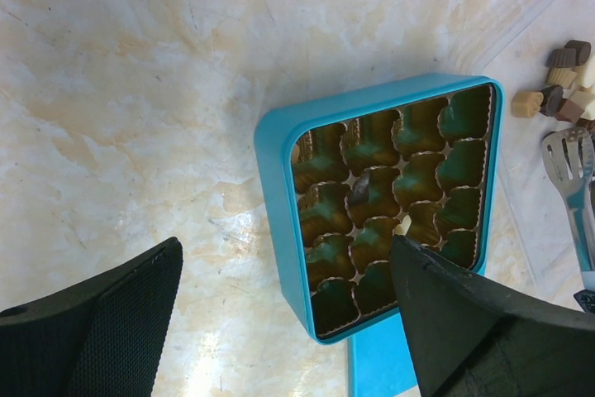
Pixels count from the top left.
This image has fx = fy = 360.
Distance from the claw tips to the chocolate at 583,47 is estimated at 38.4 centimeters.
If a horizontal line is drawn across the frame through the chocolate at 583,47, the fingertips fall below it.
